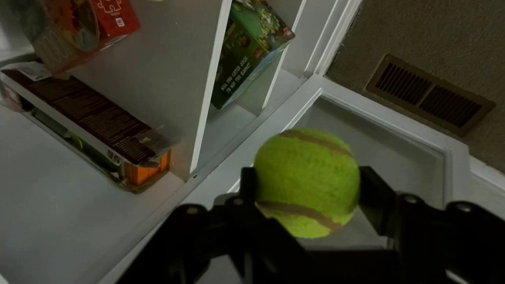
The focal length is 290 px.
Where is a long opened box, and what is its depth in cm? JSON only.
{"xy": [90, 117], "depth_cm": 48.2}
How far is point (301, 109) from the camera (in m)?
0.77
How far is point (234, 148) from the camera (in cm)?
62.5
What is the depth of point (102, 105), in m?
0.51
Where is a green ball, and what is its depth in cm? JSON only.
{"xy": [305, 179], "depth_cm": 14.1}
